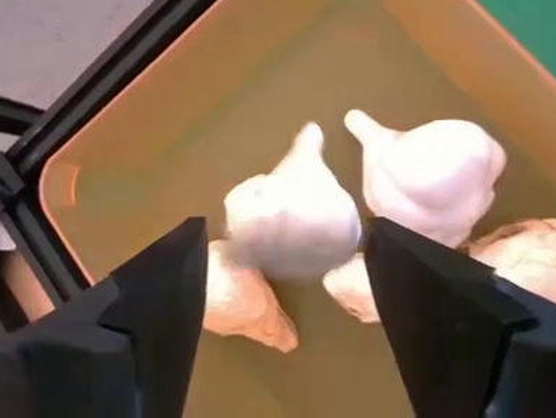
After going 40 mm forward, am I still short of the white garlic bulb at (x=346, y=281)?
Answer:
yes
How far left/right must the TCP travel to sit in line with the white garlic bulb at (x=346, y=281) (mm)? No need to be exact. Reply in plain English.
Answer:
Roughly 32 mm right.
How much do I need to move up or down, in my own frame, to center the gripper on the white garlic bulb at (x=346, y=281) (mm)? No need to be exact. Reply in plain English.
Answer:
Looks like 58 mm down.
